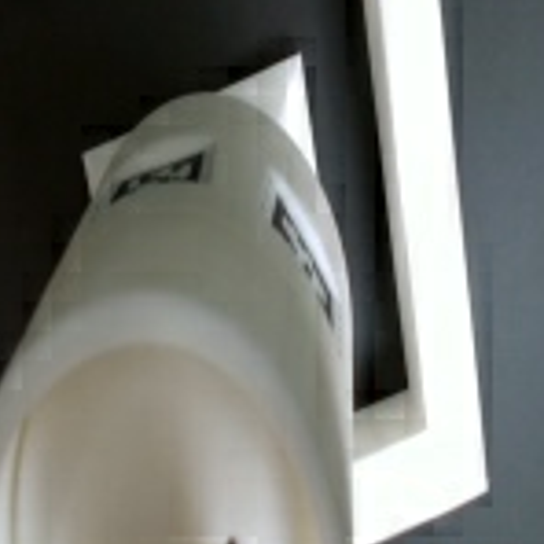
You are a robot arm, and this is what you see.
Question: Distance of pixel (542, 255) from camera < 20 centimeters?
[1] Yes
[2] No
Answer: [2] No

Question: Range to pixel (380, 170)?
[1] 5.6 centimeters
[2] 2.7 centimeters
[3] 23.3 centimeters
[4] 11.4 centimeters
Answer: [3] 23.3 centimeters

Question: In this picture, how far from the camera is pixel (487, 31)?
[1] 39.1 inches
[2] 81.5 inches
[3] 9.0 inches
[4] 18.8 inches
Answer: [3] 9.0 inches

